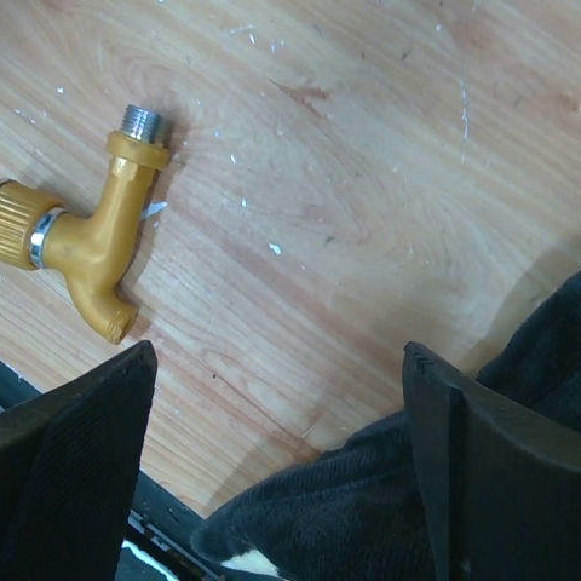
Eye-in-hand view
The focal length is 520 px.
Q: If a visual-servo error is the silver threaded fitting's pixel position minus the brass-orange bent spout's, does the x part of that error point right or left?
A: Right.
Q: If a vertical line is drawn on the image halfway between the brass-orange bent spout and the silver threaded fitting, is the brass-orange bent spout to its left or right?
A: Left.
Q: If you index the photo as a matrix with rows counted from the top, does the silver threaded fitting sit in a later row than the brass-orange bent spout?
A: No.
